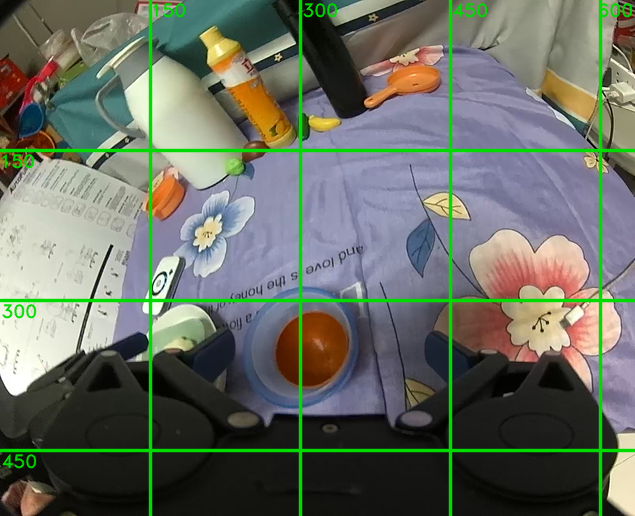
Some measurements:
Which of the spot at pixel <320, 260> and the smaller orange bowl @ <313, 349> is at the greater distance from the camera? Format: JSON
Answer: {"estimate": "spot at pixel <320, 260>"}
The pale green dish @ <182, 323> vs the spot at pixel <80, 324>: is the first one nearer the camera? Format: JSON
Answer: {"estimate": true}
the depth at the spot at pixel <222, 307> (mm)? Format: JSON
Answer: {"estimate_mm": 349}
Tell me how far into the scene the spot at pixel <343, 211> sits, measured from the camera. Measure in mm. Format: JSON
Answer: {"estimate_mm": 345}
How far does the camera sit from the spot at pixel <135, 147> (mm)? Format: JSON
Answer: {"estimate_mm": 594}
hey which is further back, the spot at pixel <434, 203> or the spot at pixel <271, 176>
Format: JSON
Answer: {"estimate": "spot at pixel <271, 176>"}
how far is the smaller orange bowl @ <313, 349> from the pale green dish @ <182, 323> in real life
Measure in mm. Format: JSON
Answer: {"estimate_mm": 203}
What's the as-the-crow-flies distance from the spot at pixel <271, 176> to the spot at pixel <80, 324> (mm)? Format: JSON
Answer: {"estimate_mm": 497}
